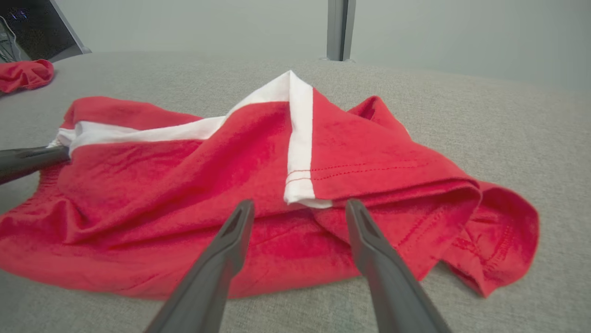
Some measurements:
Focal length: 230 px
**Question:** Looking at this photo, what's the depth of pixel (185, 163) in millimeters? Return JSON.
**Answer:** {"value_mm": 139}

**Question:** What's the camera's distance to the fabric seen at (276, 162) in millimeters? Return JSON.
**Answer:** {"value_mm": 138}

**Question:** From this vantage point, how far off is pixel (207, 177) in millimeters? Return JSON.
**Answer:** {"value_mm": 141}

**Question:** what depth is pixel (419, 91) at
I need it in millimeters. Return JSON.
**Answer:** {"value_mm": 258}

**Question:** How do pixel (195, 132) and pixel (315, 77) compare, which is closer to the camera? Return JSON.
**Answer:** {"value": "pixel (195, 132)"}

